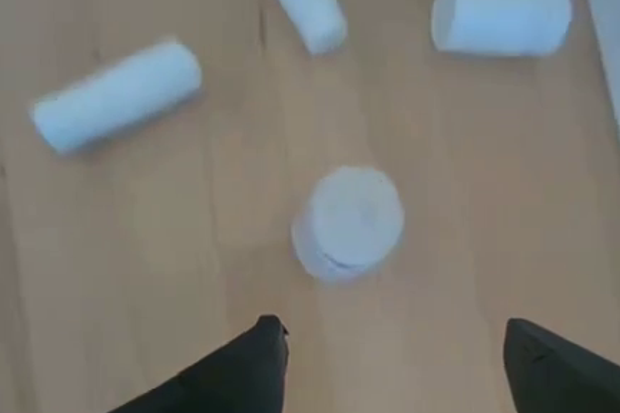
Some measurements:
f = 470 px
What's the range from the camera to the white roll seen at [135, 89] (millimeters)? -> roughly 223mm
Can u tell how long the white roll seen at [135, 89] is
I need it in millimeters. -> roughly 81mm
